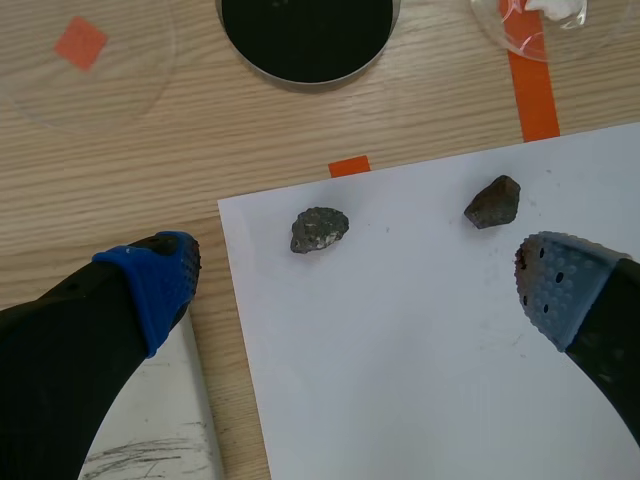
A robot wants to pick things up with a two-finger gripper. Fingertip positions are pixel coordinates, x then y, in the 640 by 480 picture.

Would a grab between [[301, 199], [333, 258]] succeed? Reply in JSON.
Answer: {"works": true}

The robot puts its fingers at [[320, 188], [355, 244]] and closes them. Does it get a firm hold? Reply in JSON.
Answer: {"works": true}

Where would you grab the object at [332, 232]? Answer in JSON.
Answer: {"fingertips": [[294, 192], [337, 266]]}

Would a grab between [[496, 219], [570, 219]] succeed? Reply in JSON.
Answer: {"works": false, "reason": "finger_hits_object"}

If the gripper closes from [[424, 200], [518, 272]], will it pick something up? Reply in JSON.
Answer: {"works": false, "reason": "slips"}

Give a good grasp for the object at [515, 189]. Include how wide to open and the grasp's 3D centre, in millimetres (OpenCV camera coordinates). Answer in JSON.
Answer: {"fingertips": [[463, 179], [522, 233]], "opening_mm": 41, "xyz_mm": [85, -20, 197]}

